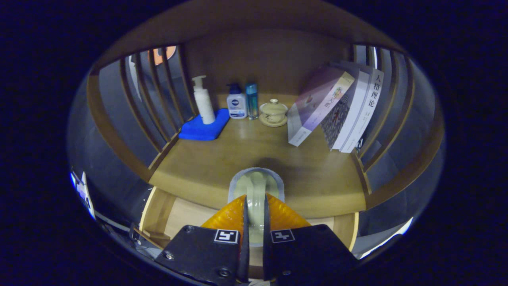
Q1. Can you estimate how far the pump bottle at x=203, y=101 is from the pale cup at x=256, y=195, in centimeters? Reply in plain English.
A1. From the pale cup at x=256, y=195 to the pump bottle at x=203, y=101 it is 33.9 centimeters.

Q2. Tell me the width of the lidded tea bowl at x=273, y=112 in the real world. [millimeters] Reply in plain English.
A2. The width of the lidded tea bowl at x=273, y=112 is 72 millimeters.

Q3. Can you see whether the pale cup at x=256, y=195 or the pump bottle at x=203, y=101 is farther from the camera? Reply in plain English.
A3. Of the pale cup at x=256, y=195 and the pump bottle at x=203, y=101, the more remote from the camera is the pump bottle.

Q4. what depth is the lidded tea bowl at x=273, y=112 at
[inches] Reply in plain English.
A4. Along the camera's viewing axis, the lidded tea bowl at x=273, y=112 is 13.5 inches out.

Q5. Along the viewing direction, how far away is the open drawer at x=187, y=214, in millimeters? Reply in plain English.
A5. The open drawer at x=187, y=214 is at a depth of 280 millimeters.

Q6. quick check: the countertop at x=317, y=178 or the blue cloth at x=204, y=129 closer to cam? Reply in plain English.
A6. Comparing the countertop at x=317, y=178 with the blue cloth at x=204, y=129, the nearer to the camera is the countertop.

